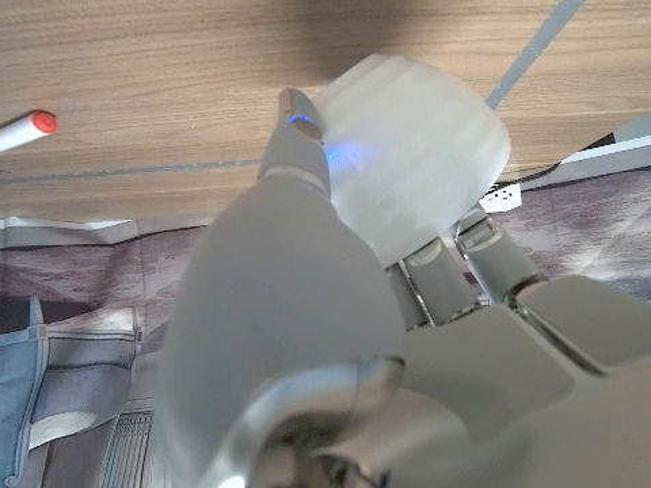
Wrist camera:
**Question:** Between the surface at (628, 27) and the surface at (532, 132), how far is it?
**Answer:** ~17.0 centimeters

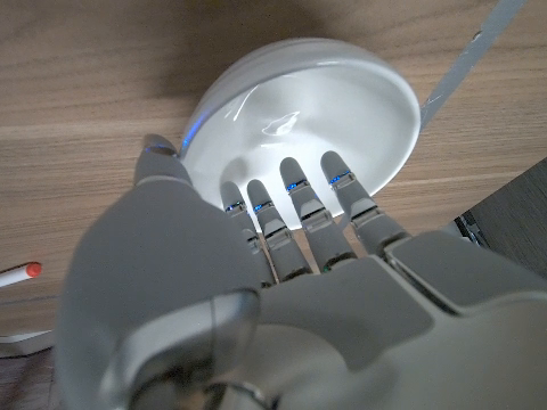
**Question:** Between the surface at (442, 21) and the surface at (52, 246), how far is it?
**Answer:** ~42.2 centimeters

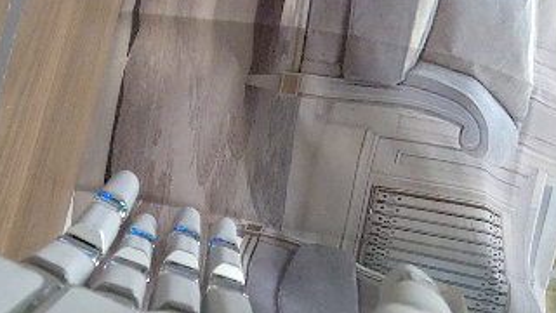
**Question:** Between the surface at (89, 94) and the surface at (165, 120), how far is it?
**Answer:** ~9.9 centimeters

